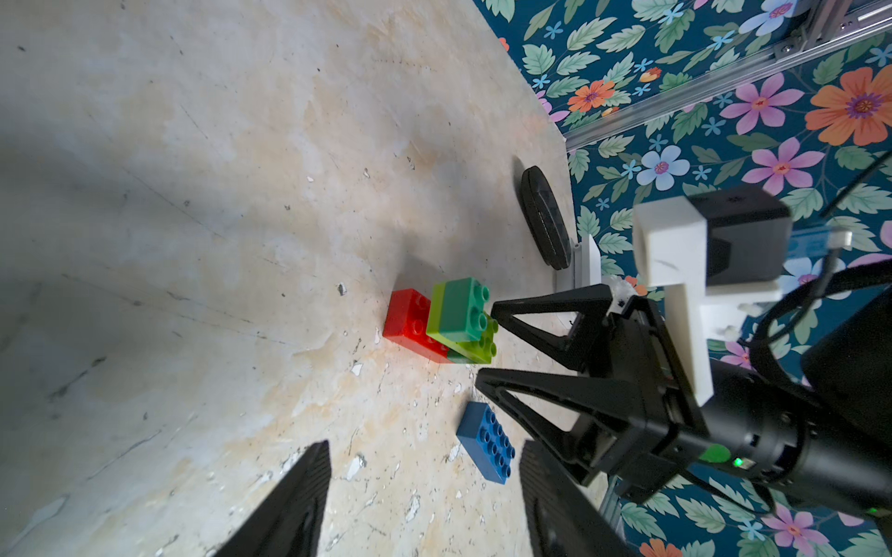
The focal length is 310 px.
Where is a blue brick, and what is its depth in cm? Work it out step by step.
Position in the image: (481, 436)
Edge pixels: (465, 409), (508, 477)
Size in pixels = √((508 − 465)² + (477 − 409)²) = 80 px
Physical size ≈ 6.5 cm
Distance from the camera = focal length × physical size ÷ size in pixels = 310 × 6.5 ÷ 80 = 25.2 cm
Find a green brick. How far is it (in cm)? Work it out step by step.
Position in the image: (456, 321)
Edge pixels: (430, 310), (483, 311)
Size in pixels = √((483 − 430)² + (311 − 310)²) = 53 px
Physical size ≈ 3.2 cm
Distance from the camera = focal length × physical size ÷ size in pixels = 310 × 3.2 ÷ 53 = 18.7 cm
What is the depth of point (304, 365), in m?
0.16
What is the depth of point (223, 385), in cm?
13.5
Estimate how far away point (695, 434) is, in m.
0.13
